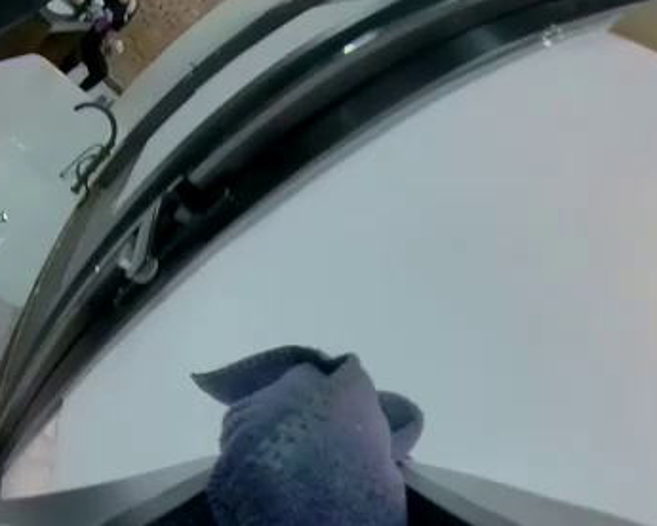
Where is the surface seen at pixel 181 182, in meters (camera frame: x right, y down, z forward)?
(-0.164, -0.096, 0.304)

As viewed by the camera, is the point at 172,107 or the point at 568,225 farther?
the point at 172,107

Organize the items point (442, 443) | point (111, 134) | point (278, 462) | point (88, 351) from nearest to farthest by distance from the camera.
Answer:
point (278, 462) < point (442, 443) < point (88, 351) < point (111, 134)

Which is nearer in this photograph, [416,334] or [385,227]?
[416,334]

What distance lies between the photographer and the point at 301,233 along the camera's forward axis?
0.225m

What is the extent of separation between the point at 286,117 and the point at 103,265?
0.286m

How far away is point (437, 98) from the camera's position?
0.783 ft

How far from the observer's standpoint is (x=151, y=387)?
0.218m

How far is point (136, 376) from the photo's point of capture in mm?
239

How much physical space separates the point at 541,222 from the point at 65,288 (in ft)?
1.855

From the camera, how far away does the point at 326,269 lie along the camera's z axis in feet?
0.629

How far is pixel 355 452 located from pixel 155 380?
0.760 ft

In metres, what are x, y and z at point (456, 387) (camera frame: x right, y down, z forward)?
(0.057, 0.053, 0.112)

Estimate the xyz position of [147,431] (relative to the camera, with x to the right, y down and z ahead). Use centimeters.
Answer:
(-15.6, 13.9, 19.0)

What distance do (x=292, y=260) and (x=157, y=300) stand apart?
0.177 metres

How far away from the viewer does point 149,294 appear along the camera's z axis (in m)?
0.285

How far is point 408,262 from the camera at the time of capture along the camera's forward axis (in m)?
0.164

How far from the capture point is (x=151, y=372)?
0.230 meters

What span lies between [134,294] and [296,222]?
0.748 ft

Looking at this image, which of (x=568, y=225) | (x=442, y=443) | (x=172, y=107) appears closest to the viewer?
(x=442, y=443)

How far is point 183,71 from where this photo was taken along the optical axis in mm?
2084

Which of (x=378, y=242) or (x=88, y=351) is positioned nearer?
(x=378, y=242)

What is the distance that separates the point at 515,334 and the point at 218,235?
0.253m
